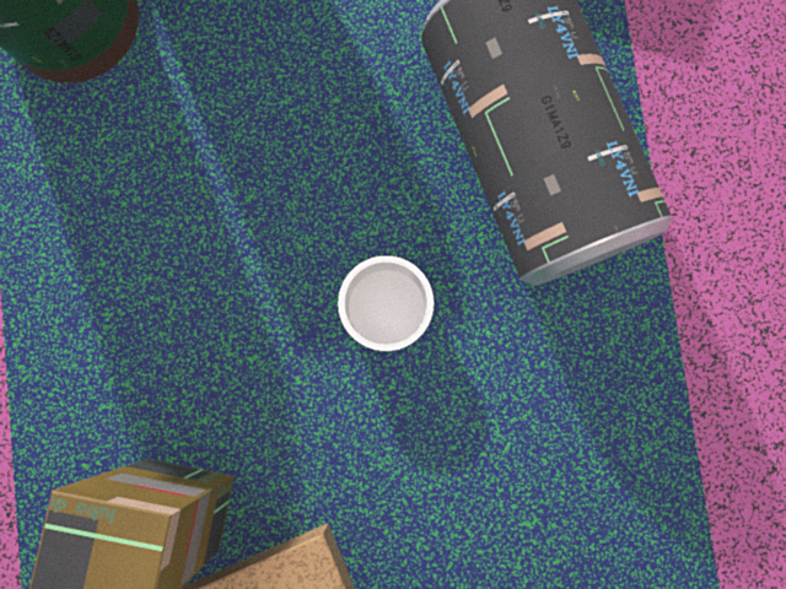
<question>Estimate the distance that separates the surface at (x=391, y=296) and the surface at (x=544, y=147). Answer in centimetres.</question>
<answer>9.8</answer>
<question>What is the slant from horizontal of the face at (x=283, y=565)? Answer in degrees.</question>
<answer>0</answer>
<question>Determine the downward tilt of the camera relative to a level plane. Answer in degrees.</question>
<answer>84</answer>
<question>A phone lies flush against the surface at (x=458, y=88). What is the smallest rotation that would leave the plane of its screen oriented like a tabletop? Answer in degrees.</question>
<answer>66</answer>
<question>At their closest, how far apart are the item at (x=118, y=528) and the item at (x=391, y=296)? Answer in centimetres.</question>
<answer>8.1</answer>
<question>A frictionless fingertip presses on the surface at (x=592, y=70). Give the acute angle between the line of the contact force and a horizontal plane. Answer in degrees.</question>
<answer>53</answer>
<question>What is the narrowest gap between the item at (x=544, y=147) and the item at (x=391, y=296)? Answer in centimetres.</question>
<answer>3.7</answer>
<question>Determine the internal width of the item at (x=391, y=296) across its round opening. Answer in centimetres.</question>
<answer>3.5</answer>
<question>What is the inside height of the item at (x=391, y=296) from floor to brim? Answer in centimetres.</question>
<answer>2.2</answer>
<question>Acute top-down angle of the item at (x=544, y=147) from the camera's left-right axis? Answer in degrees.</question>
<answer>68</answer>
